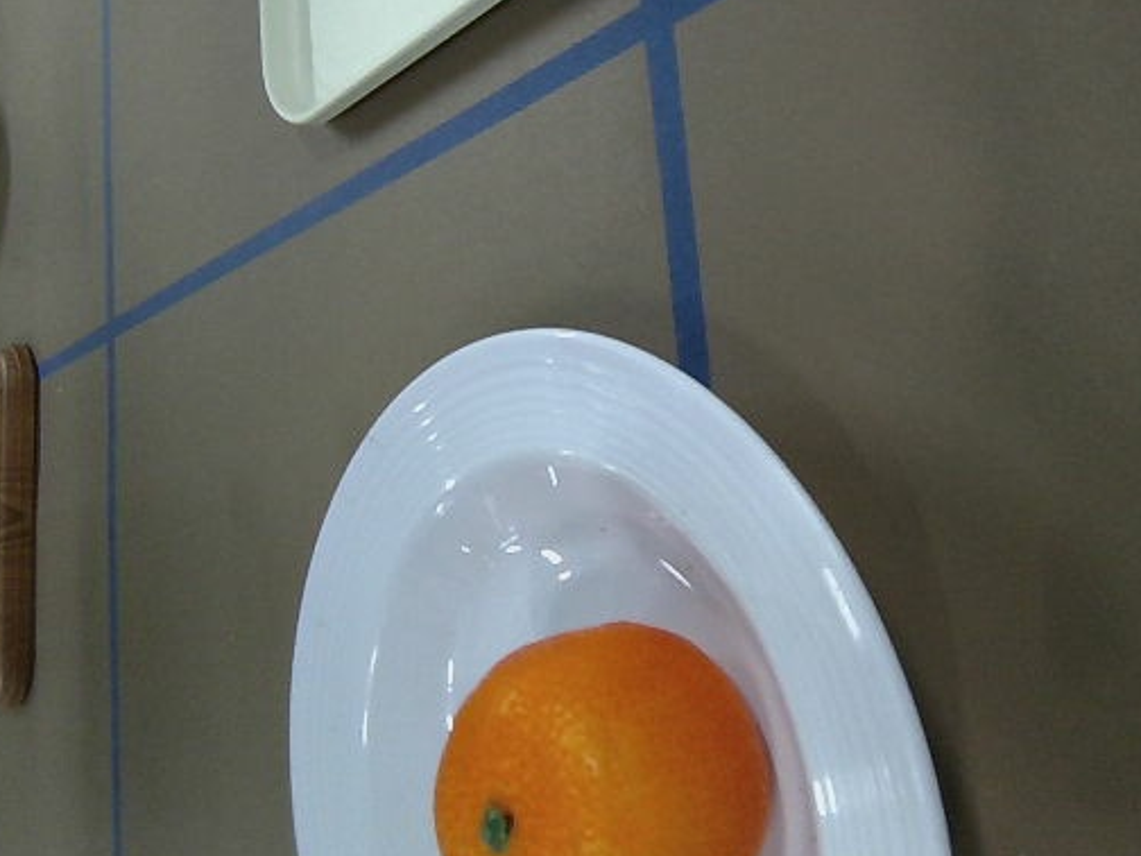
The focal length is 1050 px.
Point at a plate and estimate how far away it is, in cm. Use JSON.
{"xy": [551, 485], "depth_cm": 26.4}
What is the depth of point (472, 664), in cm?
29.5
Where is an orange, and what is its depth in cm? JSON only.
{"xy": [601, 791], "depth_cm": 19.9}
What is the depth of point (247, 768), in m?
0.42
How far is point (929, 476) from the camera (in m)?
0.22
